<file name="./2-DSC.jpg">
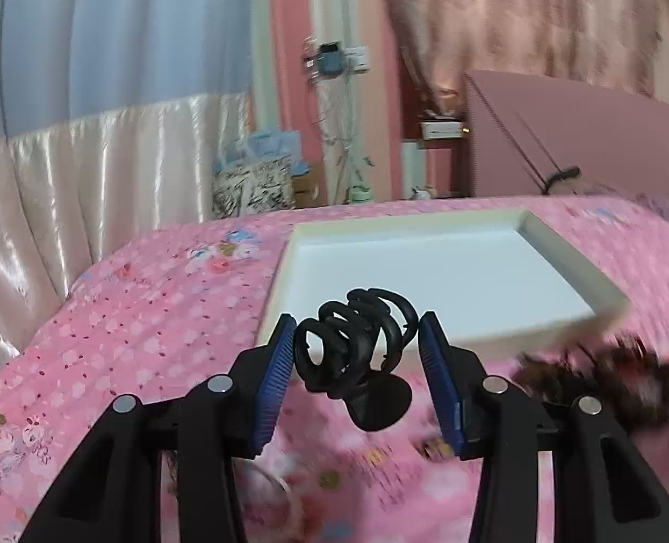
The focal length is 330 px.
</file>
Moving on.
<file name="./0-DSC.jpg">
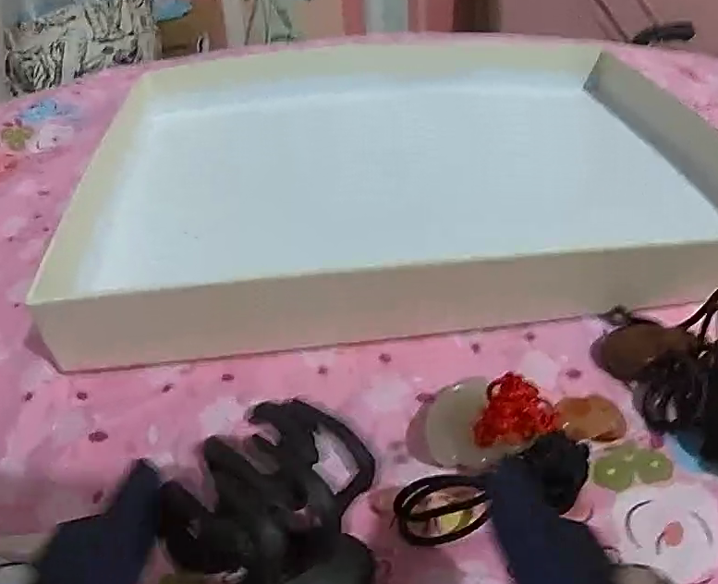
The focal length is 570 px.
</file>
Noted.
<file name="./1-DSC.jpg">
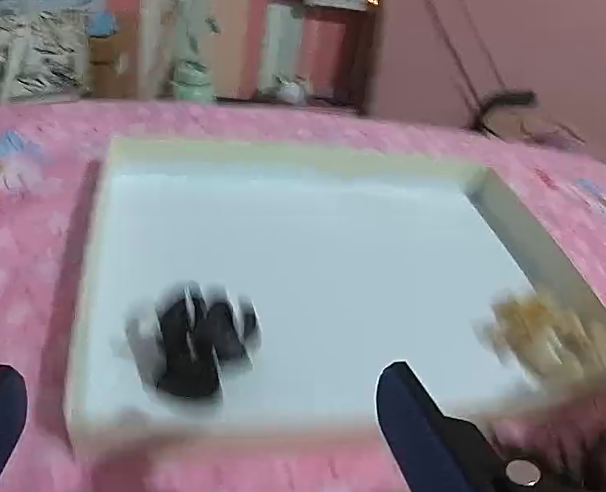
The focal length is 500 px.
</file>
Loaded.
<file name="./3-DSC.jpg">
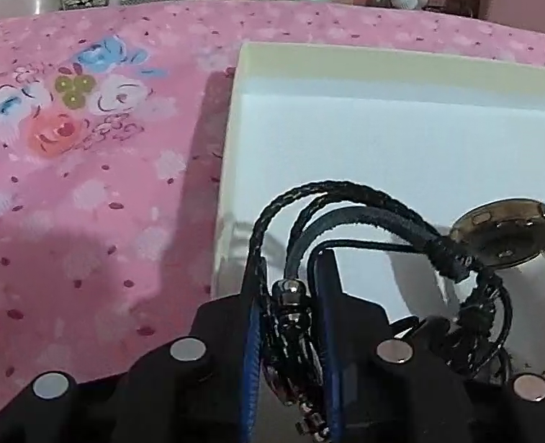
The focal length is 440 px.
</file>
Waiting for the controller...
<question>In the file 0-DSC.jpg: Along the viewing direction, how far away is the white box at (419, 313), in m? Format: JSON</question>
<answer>{"estimate_m": 0.187}</answer>
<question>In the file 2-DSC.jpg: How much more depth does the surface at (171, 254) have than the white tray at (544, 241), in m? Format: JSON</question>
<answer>{"estimate_m": 0.072}</answer>
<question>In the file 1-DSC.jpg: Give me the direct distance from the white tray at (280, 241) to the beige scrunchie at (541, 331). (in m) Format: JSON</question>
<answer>{"estimate_m": 0.183}</answer>
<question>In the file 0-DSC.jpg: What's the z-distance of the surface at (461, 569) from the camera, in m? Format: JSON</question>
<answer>{"estimate_m": 0.129}</answer>
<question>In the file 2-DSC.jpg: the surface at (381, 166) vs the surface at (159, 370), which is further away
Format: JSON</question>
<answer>{"estimate": "surface at (381, 166)"}</answer>
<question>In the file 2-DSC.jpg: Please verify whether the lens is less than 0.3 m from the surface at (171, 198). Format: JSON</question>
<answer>{"estimate": false}</answer>
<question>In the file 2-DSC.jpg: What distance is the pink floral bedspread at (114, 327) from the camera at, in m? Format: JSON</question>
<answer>{"estimate_m": 0.296}</answer>
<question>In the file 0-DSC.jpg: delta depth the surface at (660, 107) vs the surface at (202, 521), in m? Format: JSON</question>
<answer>{"estimate_m": 0.216}</answer>
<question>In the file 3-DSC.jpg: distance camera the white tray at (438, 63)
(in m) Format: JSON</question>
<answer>{"estimate_m": 0.235}</answer>
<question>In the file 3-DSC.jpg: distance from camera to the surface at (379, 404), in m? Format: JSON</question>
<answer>{"estimate_m": 0.073}</answer>
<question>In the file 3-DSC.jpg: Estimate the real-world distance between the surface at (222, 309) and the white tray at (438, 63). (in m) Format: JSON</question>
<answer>{"estimate_m": 0.204}</answer>
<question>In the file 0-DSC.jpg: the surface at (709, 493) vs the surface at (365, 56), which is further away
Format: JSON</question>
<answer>{"estimate": "surface at (365, 56)"}</answer>
